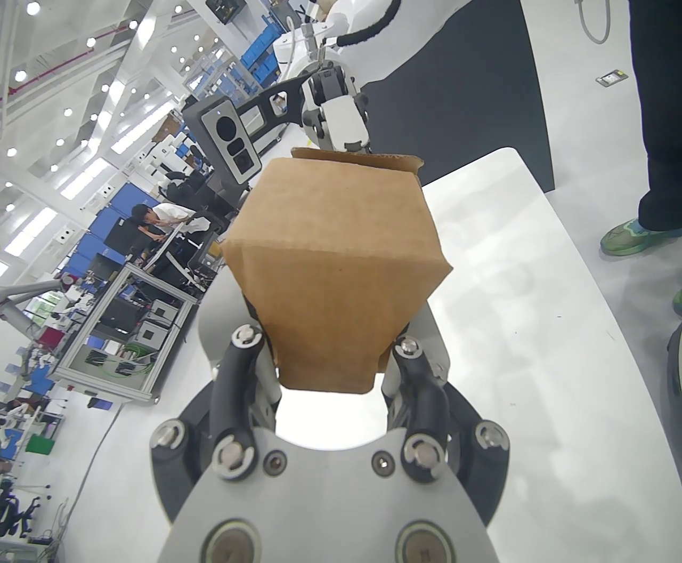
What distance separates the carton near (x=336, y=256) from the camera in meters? 0.075m or so.
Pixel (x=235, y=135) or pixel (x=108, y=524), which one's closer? pixel (x=235, y=135)
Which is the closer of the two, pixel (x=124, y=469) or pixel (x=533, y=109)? Pixel (x=533, y=109).
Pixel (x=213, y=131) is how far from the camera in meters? Approximately 0.201m.
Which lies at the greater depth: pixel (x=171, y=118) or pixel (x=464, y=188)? Pixel (x=171, y=118) is the farther one.
